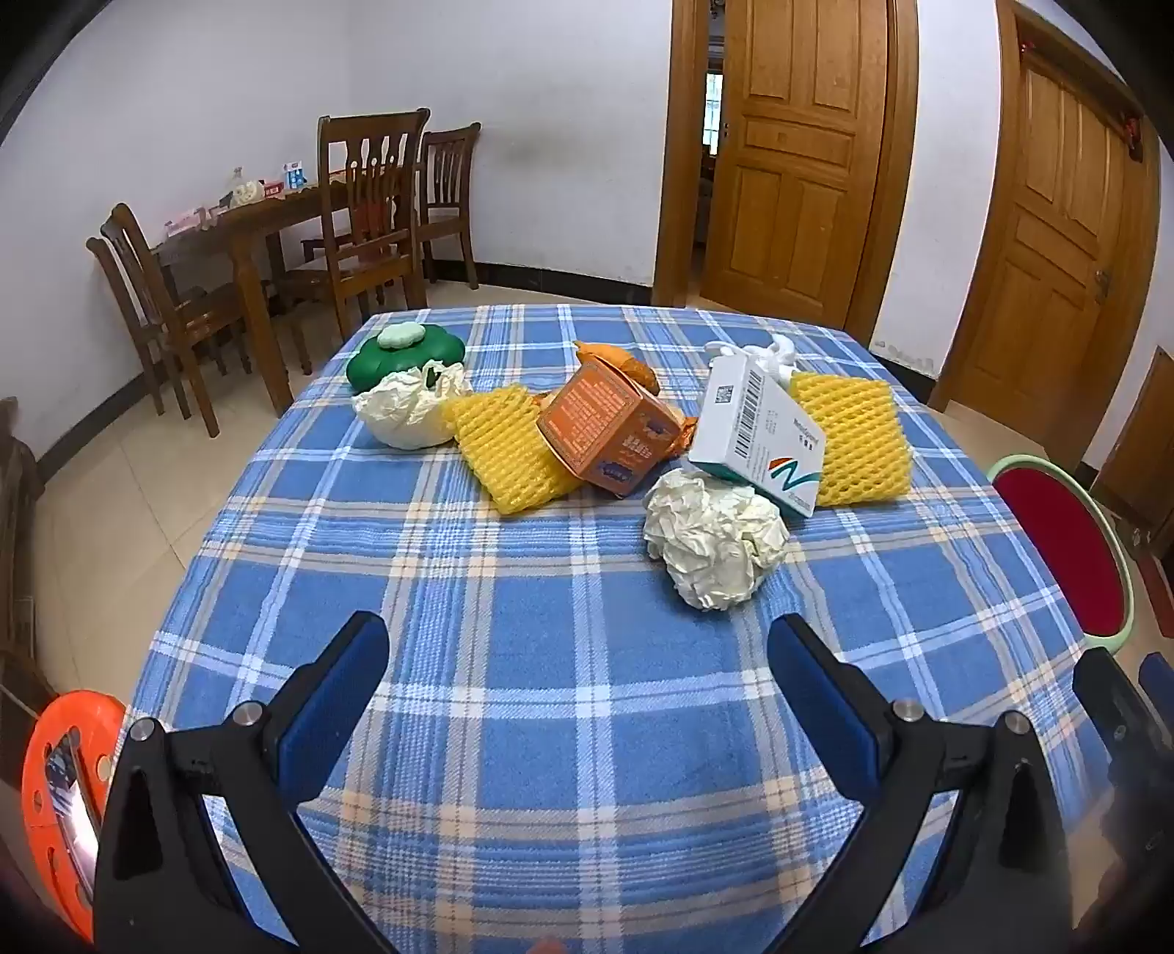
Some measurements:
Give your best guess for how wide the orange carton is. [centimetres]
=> Roughly 5.9 cm.
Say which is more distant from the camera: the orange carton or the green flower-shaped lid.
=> The green flower-shaped lid, it's more distant.
